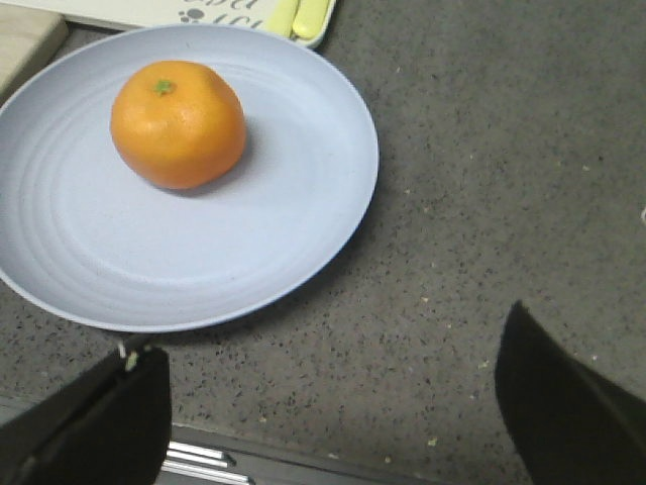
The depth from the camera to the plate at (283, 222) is 29.0 cm.
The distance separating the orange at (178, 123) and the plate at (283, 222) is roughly 7.9 cm.
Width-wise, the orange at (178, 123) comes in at 7.1 cm.
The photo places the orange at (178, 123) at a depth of 25.8 cm.
